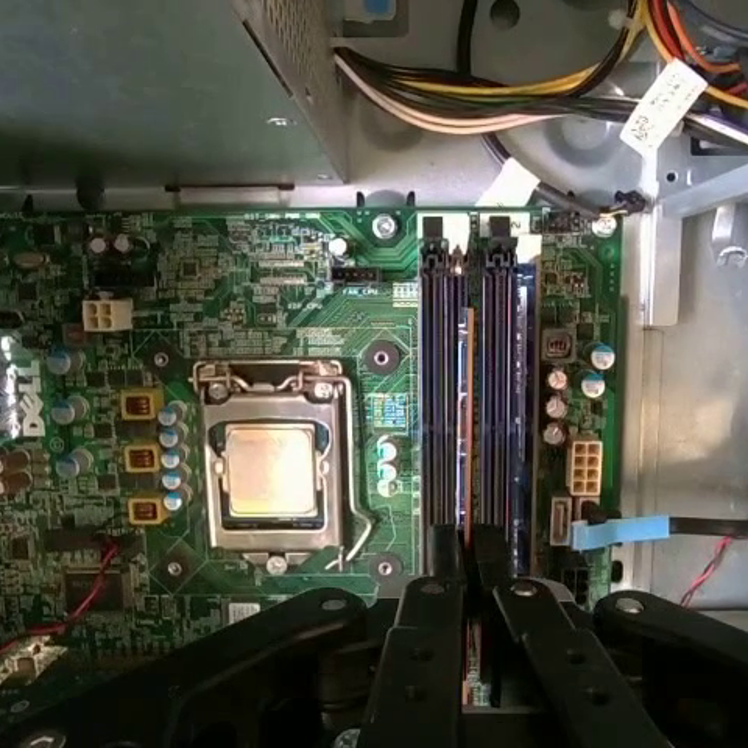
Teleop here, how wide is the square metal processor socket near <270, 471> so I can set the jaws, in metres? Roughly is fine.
about 0.03 m
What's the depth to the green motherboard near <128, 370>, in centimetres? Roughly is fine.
about 21 cm
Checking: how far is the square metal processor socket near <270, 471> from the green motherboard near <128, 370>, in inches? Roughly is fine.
about 2 in
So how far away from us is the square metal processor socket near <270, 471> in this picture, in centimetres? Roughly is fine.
about 21 cm
